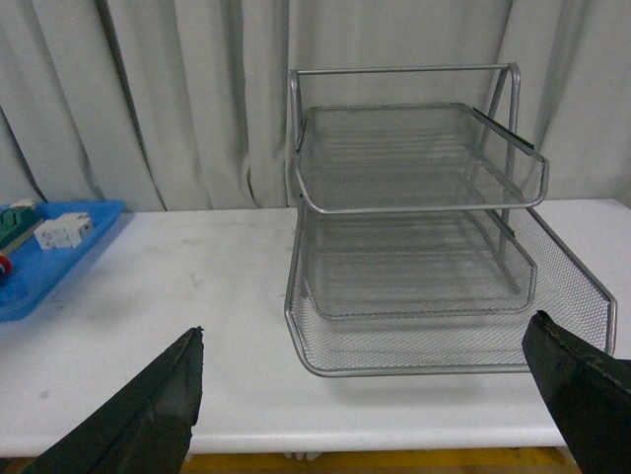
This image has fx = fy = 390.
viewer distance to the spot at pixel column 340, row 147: 72.9 cm
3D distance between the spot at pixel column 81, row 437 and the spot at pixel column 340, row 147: 70.1 cm
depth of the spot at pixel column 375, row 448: 35.9 cm
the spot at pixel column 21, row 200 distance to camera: 75.9 cm
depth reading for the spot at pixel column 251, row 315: 50.9 cm
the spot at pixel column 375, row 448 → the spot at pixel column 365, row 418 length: 2.7 cm
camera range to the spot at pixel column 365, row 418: 37.4 cm
